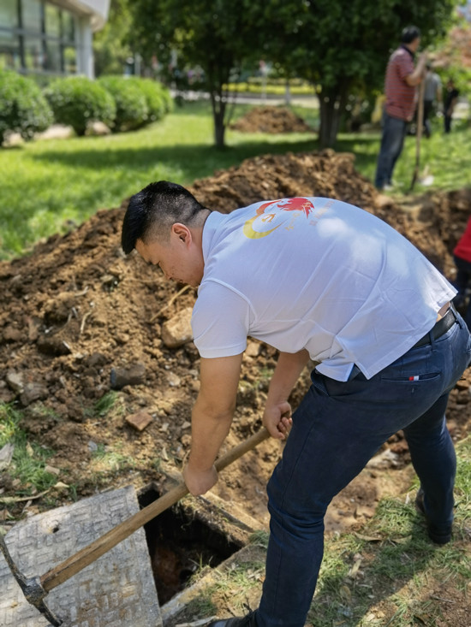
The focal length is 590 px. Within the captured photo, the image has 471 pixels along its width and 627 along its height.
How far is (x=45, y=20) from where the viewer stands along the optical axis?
663 inches

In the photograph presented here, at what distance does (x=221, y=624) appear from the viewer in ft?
7.47

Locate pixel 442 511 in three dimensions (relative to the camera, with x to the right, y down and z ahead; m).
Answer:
(0.90, 0.86, 2.56)

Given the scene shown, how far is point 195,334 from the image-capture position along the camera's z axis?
1.80m

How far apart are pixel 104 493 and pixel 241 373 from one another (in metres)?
1.18

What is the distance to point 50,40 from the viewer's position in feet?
56.3

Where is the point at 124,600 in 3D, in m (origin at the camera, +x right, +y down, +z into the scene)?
(-0.46, 1.20, 2.45)

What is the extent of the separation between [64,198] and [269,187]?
324 centimetres

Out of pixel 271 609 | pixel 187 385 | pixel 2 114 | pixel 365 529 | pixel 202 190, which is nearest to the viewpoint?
pixel 271 609

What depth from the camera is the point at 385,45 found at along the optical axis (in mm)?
10172

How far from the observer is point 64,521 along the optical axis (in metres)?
2.80

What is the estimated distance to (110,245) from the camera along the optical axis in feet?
14.2

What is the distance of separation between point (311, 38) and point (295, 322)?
31.0 feet

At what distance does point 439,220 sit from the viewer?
6.77 m

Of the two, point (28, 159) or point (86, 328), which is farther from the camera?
point (28, 159)

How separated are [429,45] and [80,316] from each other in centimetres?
954

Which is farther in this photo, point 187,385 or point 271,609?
point 187,385

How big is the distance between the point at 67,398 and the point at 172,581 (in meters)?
1.19

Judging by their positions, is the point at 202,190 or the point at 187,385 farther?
the point at 202,190

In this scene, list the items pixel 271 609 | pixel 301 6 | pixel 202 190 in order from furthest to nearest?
pixel 301 6, pixel 202 190, pixel 271 609

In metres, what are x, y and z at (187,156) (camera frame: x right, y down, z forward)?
(-0.89, -2.96, 11.02)

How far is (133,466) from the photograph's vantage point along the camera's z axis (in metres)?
3.15

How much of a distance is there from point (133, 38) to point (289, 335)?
1184 centimetres
